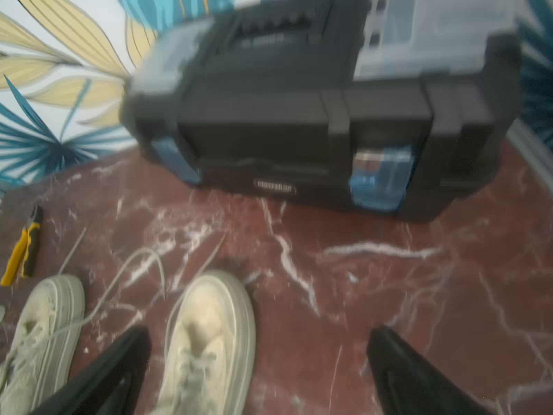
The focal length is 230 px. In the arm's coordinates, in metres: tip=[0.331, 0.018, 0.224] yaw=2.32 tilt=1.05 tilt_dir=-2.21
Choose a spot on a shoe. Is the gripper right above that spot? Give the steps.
Shoe: at (33, 372)
Going straight down, the gripper lands at: (316, 352)
Offset right in the picture ≈ -0.378 m
Offset up in the picture ≈ -0.024 m
Picture right, in the arm's axes = (cos(yaw), sin(yaw)) = (cos(2.32), sin(2.32)) = (-0.681, 0.732)
Picture up, in the arm's axes = (-sin(yaw), cos(yaw)) = (-0.732, -0.681)
Move = offset right × picture right + offset up × picture up = -0.378 × (-0.681, 0.732) + (-0.024) × (-0.732, -0.681) = (0.275, -0.260) m
Target = tip + move = (0.331, 0.018) + (0.275, -0.260) = (0.606, -0.242) m
Length of the move = √(0.275² + (-0.260)²) = 0.378 m
Lined up (within 0.02 m)? 0.378 ≥ 0.02, so no
